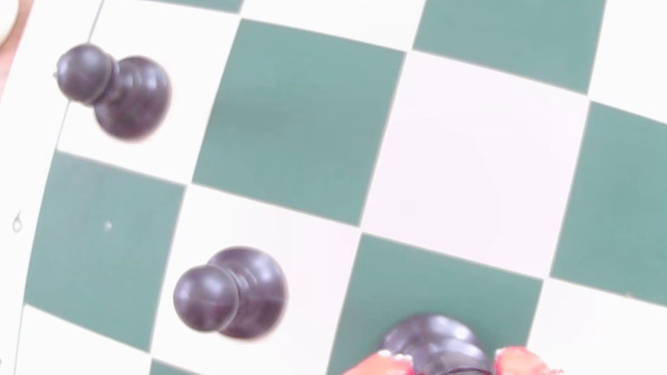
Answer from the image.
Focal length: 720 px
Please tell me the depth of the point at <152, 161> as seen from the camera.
The camera is 0.143m from the point at <152, 161>.

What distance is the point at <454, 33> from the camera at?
It's about 0.137m away.

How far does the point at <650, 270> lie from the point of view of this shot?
That's 0.127m.

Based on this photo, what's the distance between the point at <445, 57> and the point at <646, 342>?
Looks like 0.069m.

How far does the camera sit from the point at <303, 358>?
About 0.135m from the camera.

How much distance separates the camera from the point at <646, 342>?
Estimated at 0.125m.

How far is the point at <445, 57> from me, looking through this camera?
Maybe 0.137m.

